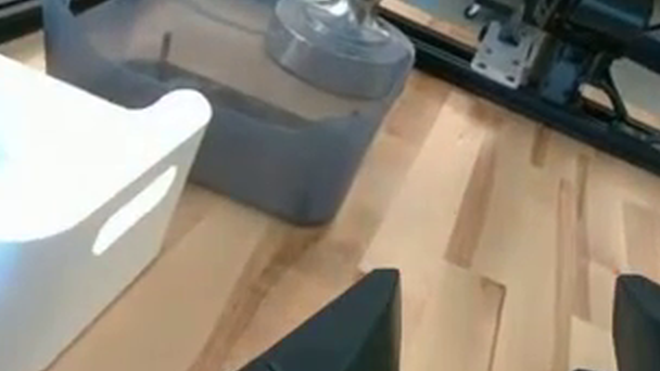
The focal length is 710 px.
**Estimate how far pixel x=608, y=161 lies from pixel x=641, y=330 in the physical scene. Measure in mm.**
594 millimetres.

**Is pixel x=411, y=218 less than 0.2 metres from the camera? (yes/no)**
No.

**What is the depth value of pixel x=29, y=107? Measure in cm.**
35.9 centimetres.

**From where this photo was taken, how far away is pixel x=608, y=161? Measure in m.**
0.635 metres.

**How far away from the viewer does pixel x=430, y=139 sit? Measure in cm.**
57.2 centimetres.

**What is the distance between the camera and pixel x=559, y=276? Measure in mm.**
454 millimetres.

